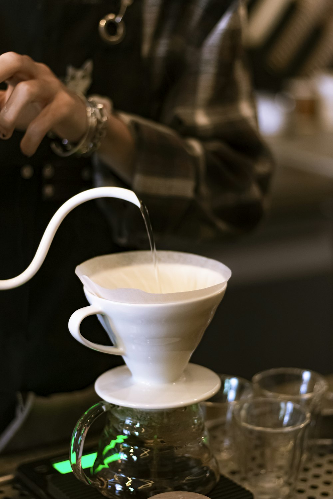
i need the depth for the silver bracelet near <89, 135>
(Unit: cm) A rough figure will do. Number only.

92

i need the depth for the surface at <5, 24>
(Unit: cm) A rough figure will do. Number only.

92

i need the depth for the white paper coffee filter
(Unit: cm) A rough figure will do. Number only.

82

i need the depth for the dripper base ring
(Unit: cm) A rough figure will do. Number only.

76

